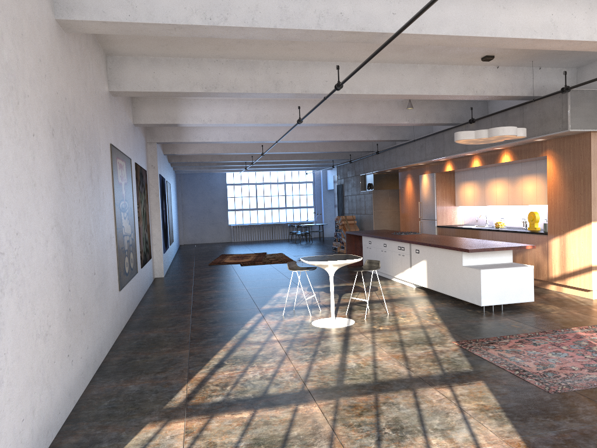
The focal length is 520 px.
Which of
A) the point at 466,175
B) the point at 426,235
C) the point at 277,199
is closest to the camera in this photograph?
the point at 426,235

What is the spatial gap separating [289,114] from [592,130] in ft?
19.0

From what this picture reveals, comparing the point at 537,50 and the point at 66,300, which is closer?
the point at 66,300

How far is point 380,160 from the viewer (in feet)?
53.2

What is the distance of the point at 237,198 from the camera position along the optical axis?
87.7ft

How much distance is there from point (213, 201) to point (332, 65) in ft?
62.5

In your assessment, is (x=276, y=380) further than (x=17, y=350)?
Yes

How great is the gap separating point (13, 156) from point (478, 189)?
10959 mm

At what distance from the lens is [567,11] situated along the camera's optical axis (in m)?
5.84

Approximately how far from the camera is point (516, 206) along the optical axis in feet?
37.9

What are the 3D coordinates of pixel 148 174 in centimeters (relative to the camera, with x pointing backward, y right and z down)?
(-1299, -433, -152)

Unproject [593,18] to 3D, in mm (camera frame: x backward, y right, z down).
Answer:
(-5923, 3133, -2481)

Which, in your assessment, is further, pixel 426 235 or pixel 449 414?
pixel 426 235

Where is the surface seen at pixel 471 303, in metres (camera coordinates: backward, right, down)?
(-7.97, 2.34, 1.05)

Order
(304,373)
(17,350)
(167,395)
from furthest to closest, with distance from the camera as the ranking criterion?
(304,373) → (167,395) → (17,350)

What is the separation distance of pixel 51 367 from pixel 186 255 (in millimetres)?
15807

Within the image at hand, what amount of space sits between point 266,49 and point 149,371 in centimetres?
466

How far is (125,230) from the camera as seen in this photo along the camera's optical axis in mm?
8307

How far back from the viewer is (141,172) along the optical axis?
11.3 meters

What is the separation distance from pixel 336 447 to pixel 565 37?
5.10 meters

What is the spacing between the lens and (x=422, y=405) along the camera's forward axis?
4.32 meters

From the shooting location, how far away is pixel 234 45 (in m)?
7.16

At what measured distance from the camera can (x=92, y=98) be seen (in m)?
6.22
